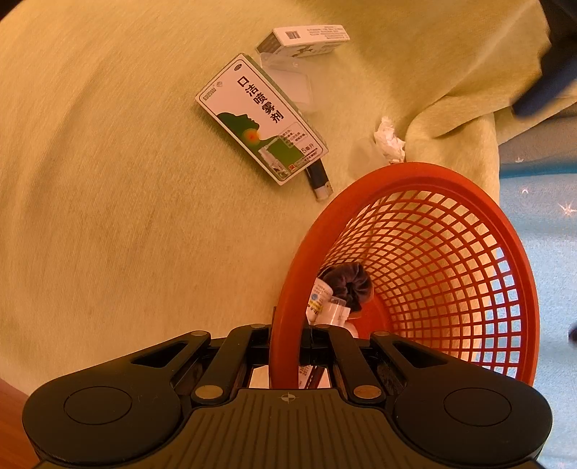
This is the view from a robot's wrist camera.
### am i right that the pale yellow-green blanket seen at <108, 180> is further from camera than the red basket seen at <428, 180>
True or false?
true

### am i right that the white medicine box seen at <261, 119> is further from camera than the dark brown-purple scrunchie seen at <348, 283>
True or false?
false

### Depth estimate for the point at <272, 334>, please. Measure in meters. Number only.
0.084

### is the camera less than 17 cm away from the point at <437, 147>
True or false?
false

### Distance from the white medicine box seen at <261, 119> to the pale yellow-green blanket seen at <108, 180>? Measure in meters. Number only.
0.138

